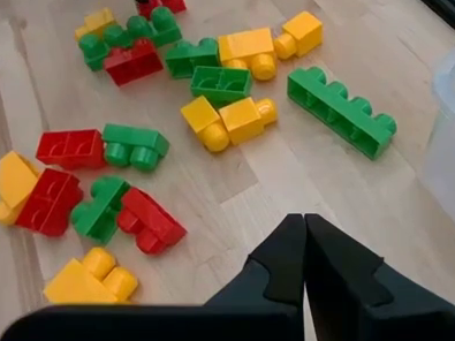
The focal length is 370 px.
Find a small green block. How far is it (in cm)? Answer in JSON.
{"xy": [96, 212], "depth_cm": 35.7}
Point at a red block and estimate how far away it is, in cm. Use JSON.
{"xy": [69, 149], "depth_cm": 39.2}
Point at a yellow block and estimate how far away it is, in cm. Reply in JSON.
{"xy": [16, 169], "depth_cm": 39.0}
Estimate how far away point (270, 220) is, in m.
0.368
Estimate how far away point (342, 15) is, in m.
0.481
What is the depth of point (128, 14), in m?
0.527
